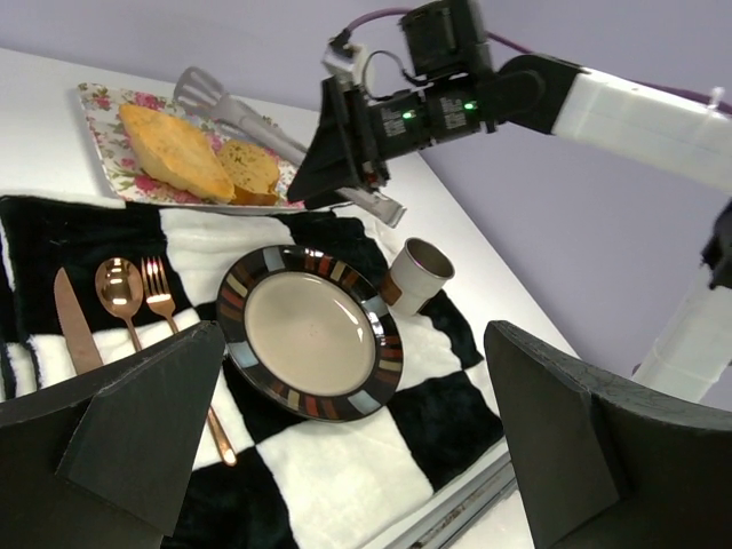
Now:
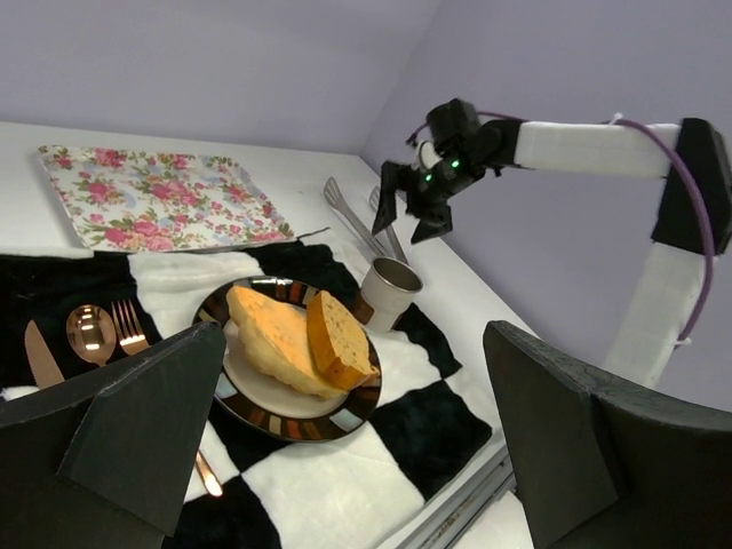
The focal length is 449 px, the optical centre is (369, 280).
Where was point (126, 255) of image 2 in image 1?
[158, 209]
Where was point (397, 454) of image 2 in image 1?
[411, 442]
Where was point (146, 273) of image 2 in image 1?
[177, 231]
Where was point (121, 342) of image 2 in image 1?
[148, 300]
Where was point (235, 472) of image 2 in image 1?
[249, 443]
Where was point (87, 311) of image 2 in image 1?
[117, 265]
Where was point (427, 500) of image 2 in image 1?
[436, 491]
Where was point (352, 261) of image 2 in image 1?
[384, 238]
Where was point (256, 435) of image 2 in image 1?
[274, 407]
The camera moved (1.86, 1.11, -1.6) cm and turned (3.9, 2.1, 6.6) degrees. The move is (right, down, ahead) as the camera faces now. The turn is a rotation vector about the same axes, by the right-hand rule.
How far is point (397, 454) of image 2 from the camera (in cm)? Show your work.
Match in image 1: (411, 442)
Lens distortion: small
Corrected for the turn = (411, 442) rotated by (-3.9, -2.1, -6.6) degrees = (416, 472)
Parallax in x = 416 - 397 = 19 px
Pixels from centre = 416 - 369 = 47 px
Depth = (focal length * move right - pixels from centre * move ahead) / parallax = (449 * 1.86 - 47 * (-1.6)) / 19 = (835.14 - (-75.2)) / 19 = 910.34 / 19 = 47.9 cm
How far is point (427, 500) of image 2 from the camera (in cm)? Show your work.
Match in image 1: (436, 491)
Lens distortion: small
Corrected for the turn = (436, 491) rotated by (-3.9, -2.1, -6.6) degrees = (448, 520)
Parallax in x = 448 - 427 = 21 px
Pixels from centre = 448 - 369 = 79 px
Depth = (focal length * move right - pixels from centre * move ahead) / parallax = (449 * 1.86 - 79 * (-1.6)) / 21 = (835.14 - (-126.4)) / 21 = 961.54 / 21 = 45.8 cm
